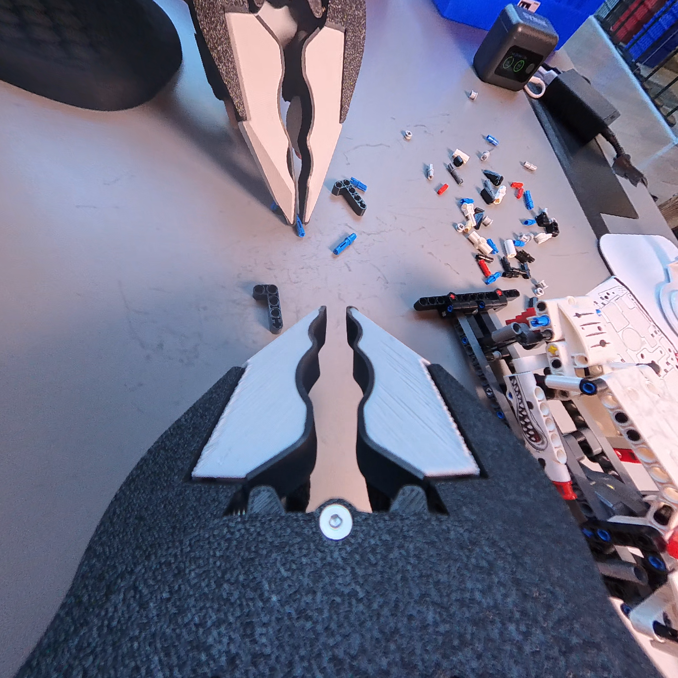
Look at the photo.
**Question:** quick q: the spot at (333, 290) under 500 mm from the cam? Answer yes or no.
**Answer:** Yes.

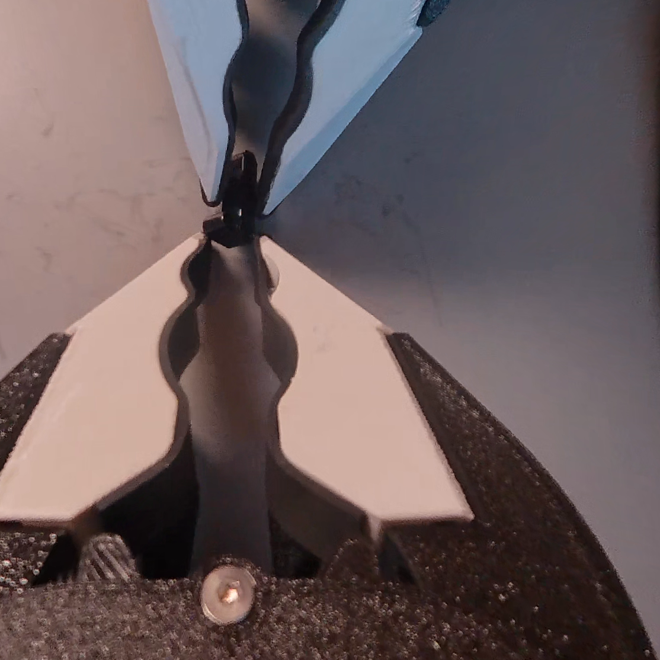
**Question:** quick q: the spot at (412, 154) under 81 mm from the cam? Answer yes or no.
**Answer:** No.

